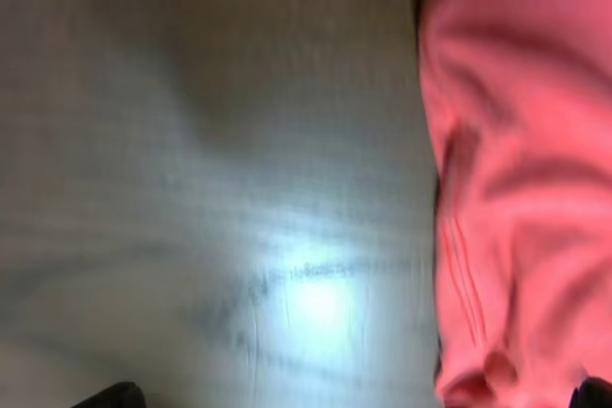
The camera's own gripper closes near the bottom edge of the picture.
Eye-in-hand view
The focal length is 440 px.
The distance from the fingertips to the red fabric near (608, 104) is 14 cm.
